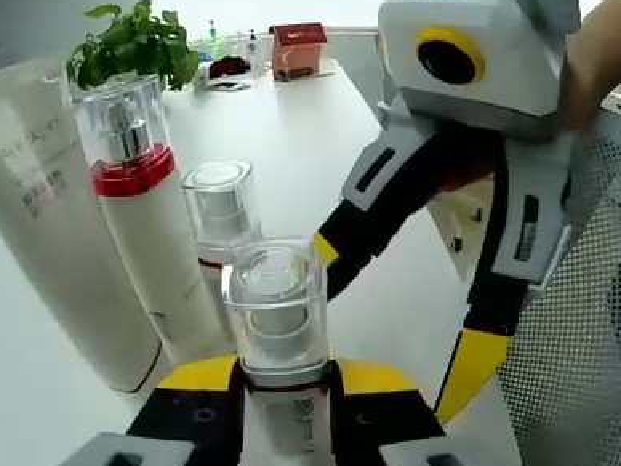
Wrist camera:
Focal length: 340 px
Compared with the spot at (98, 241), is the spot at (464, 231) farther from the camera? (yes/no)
yes
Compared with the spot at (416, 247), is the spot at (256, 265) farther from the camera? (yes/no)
no
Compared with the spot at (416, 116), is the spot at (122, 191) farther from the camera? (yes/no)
no
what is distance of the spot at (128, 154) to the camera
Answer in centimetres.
It's about 13.3 cm away.
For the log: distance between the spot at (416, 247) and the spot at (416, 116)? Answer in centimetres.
About 15.9 cm, straight-line.
